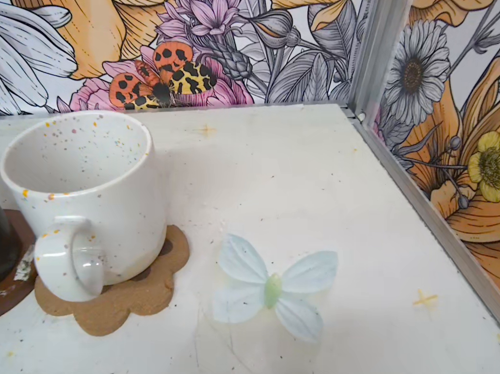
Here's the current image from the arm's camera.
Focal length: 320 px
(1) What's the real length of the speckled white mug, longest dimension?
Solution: roughly 119 millimetres
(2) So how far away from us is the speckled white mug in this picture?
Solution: roughly 251 millimetres
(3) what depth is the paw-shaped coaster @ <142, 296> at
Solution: roughly 242 millimetres
